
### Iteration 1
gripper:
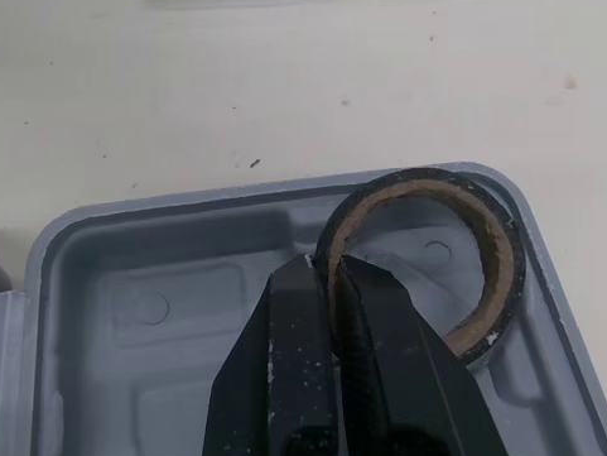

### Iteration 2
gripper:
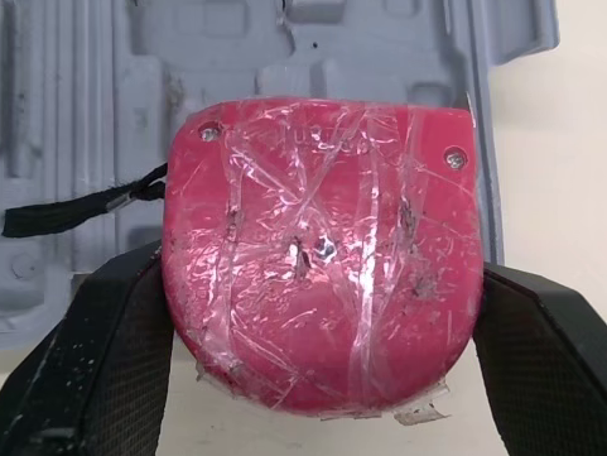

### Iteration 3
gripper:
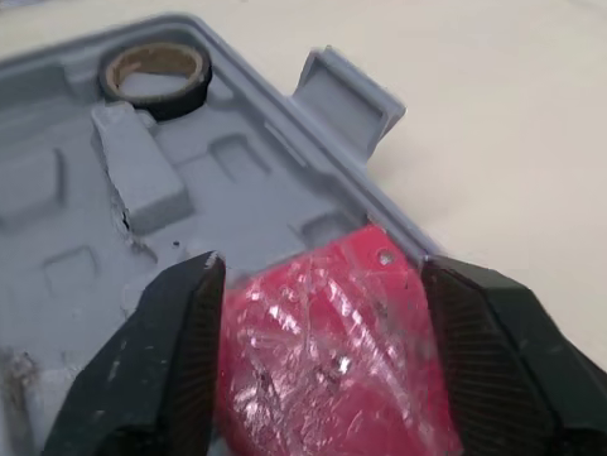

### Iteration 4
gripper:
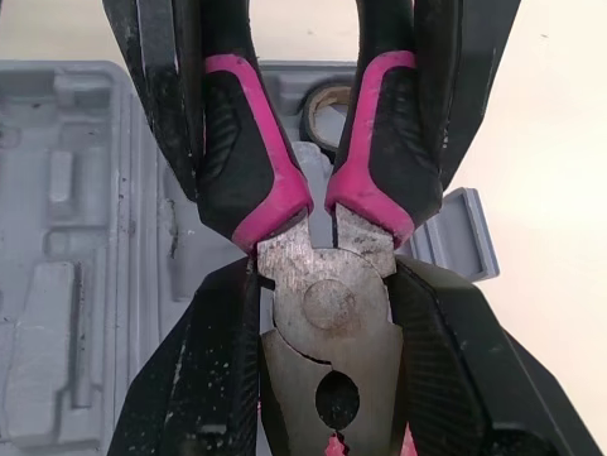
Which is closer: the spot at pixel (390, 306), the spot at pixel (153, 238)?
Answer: the spot at pixel (390, 306)
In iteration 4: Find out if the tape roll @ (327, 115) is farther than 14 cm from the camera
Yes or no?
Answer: yes
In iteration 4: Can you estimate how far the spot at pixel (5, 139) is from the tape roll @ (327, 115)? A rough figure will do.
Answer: approximately 15 cm
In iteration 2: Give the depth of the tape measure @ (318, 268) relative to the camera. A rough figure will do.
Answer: approximately 8 cm
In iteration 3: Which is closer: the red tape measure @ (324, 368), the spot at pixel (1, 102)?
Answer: the red tape measure @ (324, 368)
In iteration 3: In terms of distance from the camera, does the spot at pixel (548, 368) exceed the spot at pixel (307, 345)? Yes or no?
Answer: no
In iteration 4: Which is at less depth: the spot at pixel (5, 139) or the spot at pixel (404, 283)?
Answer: the spot at pixel (404, 283)
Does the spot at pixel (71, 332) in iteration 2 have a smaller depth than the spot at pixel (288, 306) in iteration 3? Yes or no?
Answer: yes
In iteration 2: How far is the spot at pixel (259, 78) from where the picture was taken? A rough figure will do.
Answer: approximately 16 cm
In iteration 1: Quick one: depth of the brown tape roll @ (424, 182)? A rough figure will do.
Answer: approximately 10 cm
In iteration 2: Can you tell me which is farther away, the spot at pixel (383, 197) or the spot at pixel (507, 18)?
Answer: the spot at pixel (507, 18)
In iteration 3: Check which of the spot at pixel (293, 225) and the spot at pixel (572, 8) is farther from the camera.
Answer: the spot at pixel (572, 8)
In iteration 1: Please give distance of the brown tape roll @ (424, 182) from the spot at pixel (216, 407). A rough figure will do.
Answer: approximately 6 cm
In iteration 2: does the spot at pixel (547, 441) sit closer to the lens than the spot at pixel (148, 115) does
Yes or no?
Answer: yes
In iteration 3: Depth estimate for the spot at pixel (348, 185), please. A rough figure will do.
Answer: approximately 14 cm
